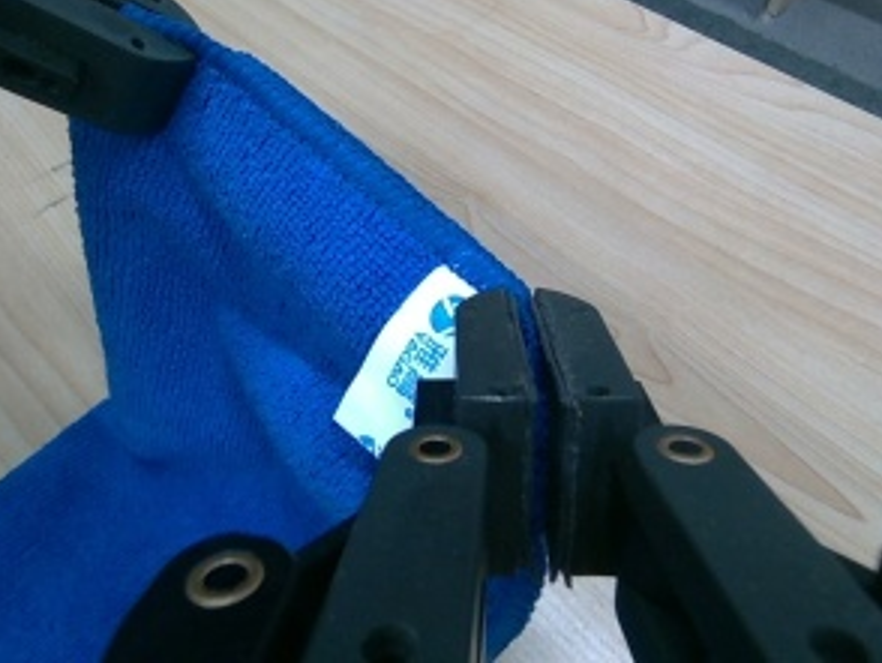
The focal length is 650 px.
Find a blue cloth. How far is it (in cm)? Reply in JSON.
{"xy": [265, 238], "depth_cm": 11.3}
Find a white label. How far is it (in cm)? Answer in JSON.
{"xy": [415, 349], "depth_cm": 9.5}
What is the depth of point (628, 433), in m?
0.07
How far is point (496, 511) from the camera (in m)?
0.07
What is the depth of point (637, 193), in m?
0.29
